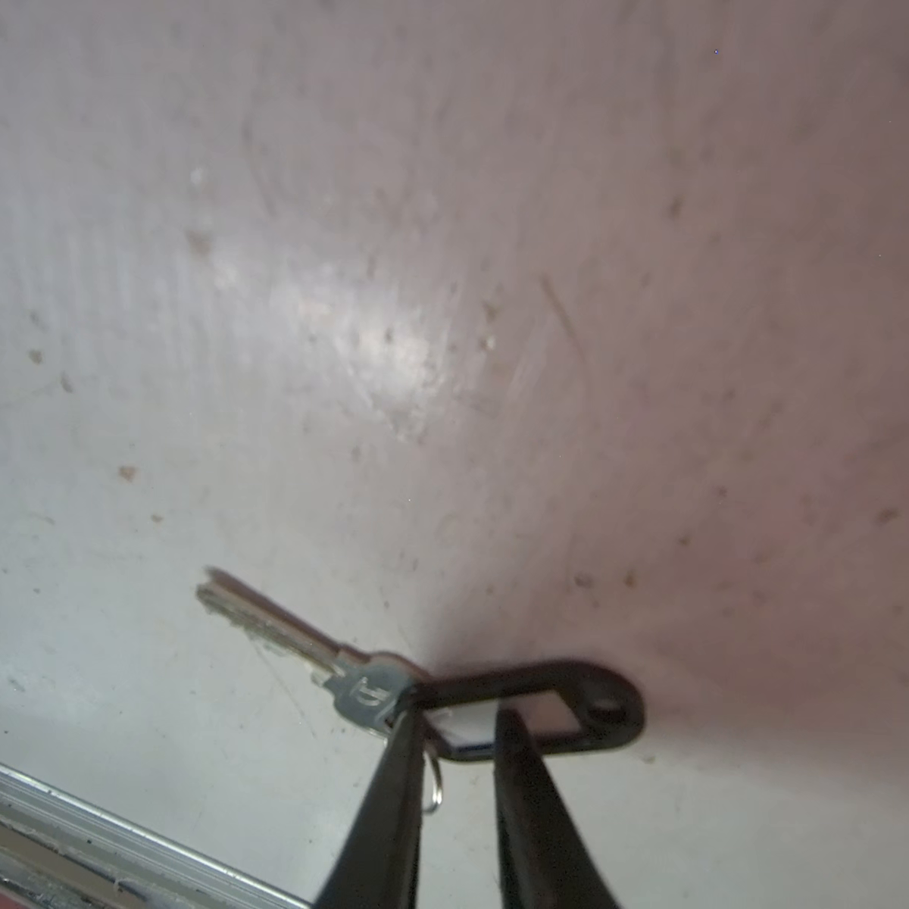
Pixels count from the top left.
Q1. what in-plane offset gets the end effector aligned with the silver key in the wrist cam view
A rough figure will do.
A1. left 0.02 m, up 0.00 m

Q2. Question for the scene: gripper goes 0.02 m ahead in its facing direction — is the silver key still beyond it? (yes/no)
A2. no

